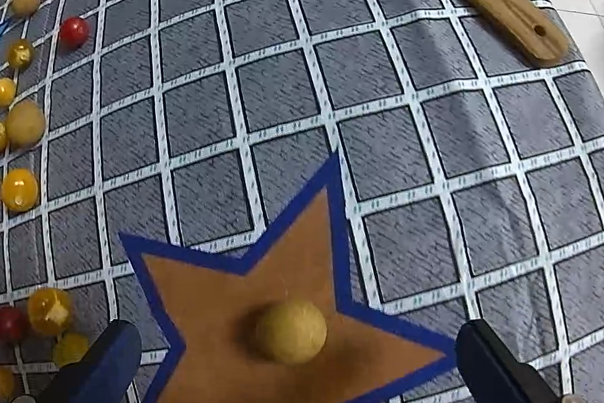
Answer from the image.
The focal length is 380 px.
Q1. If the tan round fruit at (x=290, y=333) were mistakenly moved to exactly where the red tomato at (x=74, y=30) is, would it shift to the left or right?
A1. Left.

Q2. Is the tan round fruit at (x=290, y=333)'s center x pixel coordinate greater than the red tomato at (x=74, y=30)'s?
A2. Yes.

